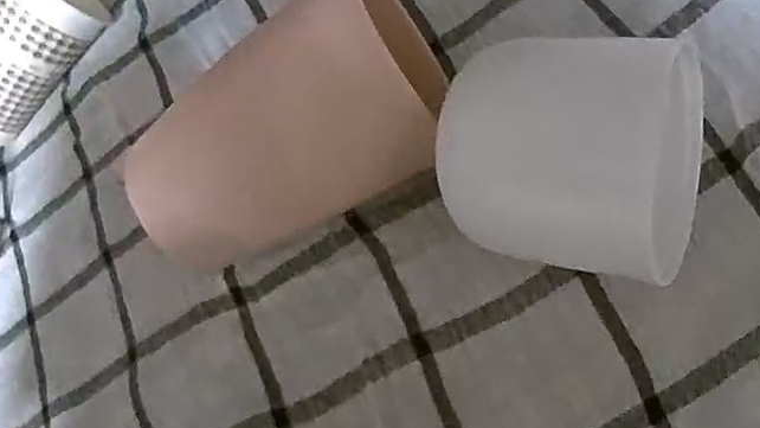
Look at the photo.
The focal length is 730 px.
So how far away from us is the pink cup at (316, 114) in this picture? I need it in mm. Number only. 211
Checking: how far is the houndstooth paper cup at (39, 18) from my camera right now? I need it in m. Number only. 0.310
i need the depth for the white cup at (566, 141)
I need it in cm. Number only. 18.2
